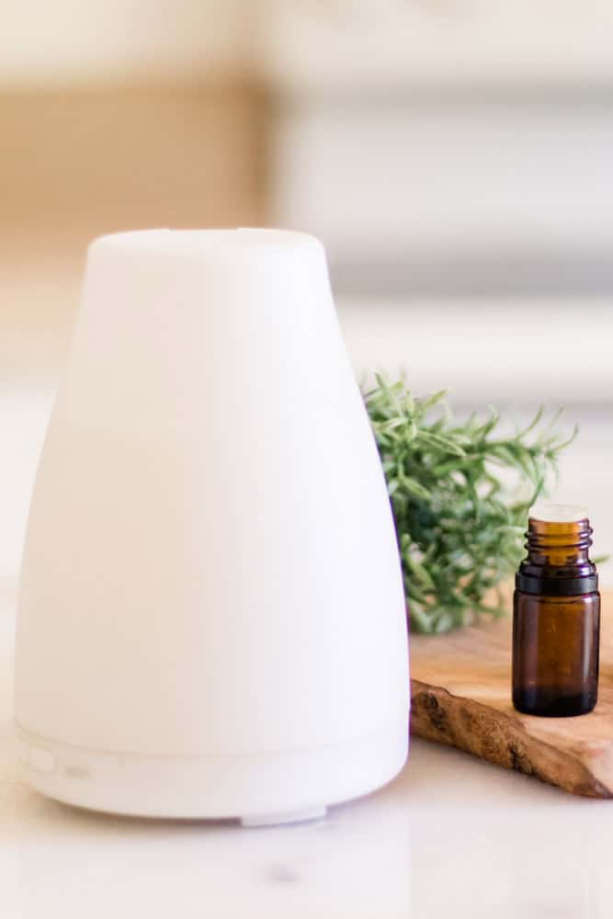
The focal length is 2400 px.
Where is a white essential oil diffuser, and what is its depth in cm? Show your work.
Location: (212, 547)
Edges: (208, 234), (212, 813)
Size in pixels = sqrt((212 - 208)^2 + (813 - 234)^2) = 579 px
True size ≈ 13.5 cm
Depth = focal length * true size / size in pixels = 2400 * 13.5 / 579 = 56.0 cm
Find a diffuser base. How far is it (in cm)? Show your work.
Location: (216, 777)
Edges: (26, 779), (398, 771)
Size in pixels = sqrt((398 - 26)^2 + (779 - 771)^2) = 372 px
True size ≈ 8.8 cm
Depth = focal length * true size / size in pixels = 2400 * 8.8 / 372 = 56.8 cm
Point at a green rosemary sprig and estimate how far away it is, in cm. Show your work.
Location: (457, 500)
Edges: (444, 391), (466, 623)
Size in pixels = sqrt((466 - 444)^2 + (623 - 391)^2) = 233 px
True size ≈ 7.0 cm
Depth = focal length * true size / size in pixels = 2400 * 7.0 / 233 = 72.1 cm
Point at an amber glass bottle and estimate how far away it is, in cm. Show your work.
Location: (557, 616)
Edges: (553, 715), (559, 505)
Size in pixels = sqrt((559 - 553)^2 + (715 - 505)^2) = 210 px
True size ≈ 5.4 cm
Depth = focal length * true size / size in pixels = 2400 * 5.4 / 210 = 61.7 cm
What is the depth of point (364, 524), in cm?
57.3
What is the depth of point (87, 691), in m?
0.563
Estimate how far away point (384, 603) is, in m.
0.579
